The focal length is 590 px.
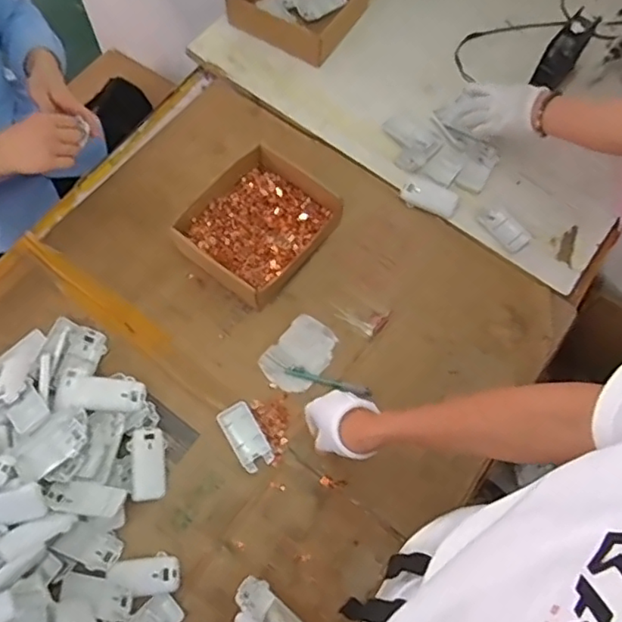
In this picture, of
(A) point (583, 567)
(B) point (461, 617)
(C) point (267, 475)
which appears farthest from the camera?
(C) point (267, 475)

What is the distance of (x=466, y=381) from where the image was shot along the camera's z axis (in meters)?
0.857

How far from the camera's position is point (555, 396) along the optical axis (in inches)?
19.95

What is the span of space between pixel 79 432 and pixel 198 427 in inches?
6.01

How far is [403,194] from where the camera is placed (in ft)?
3.088

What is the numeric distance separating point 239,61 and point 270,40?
0.068m

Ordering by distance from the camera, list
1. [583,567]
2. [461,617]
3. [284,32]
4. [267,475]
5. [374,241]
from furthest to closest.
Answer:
[284,32] → [374,241] → [267,475] → [461,617] → [583,567]

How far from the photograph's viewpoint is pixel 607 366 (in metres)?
1.164

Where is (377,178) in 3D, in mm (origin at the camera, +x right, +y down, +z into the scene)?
(109, -217, 964)

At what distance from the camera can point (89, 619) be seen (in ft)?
2.307

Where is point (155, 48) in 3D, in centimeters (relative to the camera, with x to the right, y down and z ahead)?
(-37.0, -62.4, 140.4)

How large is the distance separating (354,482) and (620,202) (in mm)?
595

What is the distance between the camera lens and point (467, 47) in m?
1.044

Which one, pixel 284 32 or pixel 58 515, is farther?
pixel 284 32

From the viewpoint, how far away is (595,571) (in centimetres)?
31.6

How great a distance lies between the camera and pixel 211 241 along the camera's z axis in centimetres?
89.5

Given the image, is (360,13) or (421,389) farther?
(360,13)

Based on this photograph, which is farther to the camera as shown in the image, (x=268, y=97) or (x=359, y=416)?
(x=268, y=97)

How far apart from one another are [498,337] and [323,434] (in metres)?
0.330

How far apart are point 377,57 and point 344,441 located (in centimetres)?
71.8

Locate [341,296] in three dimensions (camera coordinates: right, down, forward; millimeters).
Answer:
(46, -22, 890)

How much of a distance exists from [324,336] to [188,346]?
19.9 cm

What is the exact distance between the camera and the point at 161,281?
0.884 metres
